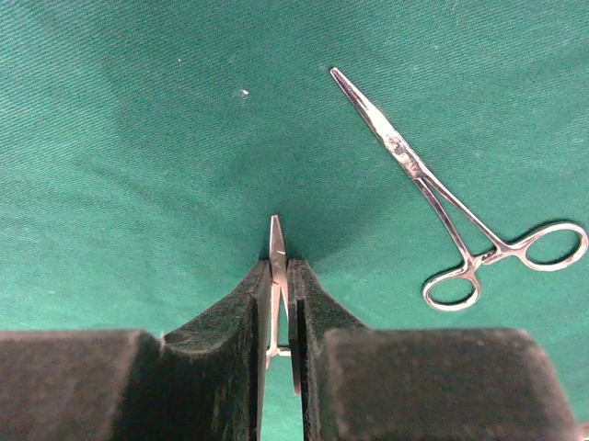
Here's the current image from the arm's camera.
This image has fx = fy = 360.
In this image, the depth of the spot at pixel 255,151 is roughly 11.0 cm.
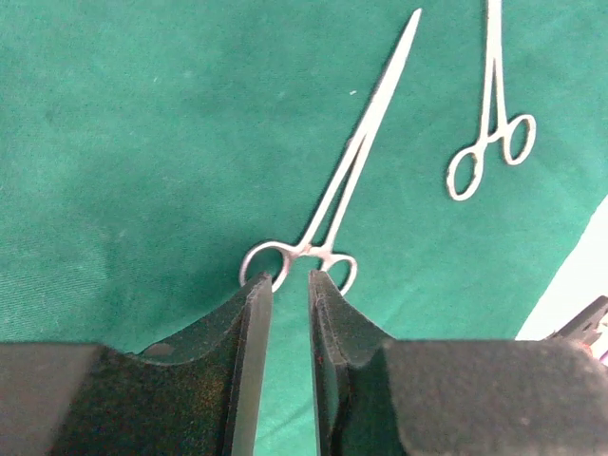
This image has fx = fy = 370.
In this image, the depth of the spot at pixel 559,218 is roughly 27.0 cm.
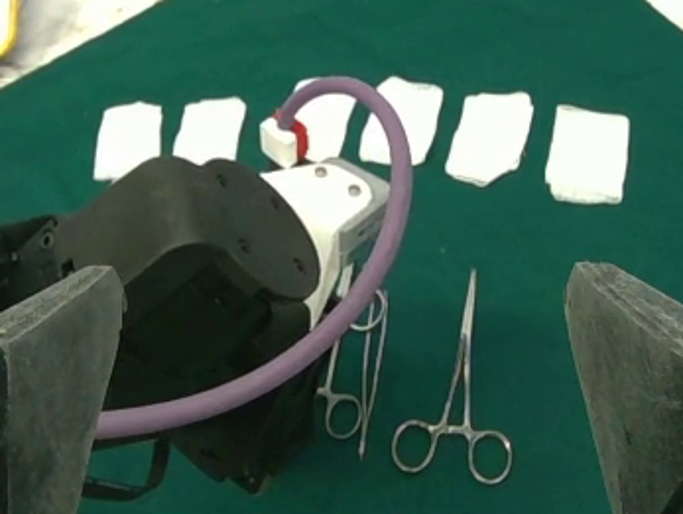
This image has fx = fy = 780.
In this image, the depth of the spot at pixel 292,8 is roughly 61.8 cm.
